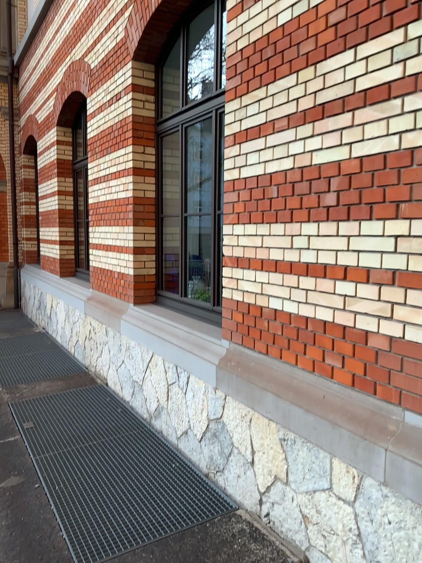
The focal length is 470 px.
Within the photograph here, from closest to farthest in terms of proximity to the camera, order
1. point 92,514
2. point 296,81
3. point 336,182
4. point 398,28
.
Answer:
point 398,28 < point 336,182 < point 296,81 < point 92,514

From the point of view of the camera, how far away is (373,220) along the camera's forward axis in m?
2.05

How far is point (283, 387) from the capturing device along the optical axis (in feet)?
8.27

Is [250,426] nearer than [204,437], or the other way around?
[250,426]

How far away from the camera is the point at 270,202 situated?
8.81 feet

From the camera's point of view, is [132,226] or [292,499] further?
[132,226]

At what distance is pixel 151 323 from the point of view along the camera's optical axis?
13.3ft

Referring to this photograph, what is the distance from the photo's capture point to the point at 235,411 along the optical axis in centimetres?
292

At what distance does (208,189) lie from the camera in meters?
3.83

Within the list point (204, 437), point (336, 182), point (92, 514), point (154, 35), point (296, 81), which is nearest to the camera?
point (336, 182)

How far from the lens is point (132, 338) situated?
4.46 m

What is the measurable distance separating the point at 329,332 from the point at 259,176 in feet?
3.35

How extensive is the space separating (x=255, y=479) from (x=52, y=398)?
2.53 meters

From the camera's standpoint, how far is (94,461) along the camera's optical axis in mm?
3299

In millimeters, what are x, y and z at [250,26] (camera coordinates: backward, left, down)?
(-2771, -240, -1477)

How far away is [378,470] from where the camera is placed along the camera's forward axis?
1.94 meters

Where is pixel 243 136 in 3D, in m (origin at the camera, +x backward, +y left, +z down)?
(-2.87, -0.21, -0.85)

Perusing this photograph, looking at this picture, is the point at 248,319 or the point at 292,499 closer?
the point at 292,499

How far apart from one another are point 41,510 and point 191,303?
6.65ft

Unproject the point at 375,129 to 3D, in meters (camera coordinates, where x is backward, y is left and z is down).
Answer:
(-2.01, -0.71, -0.63)

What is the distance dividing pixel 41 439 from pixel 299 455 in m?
2.22

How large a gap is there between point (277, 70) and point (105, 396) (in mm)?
3437

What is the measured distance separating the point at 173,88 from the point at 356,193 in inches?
111
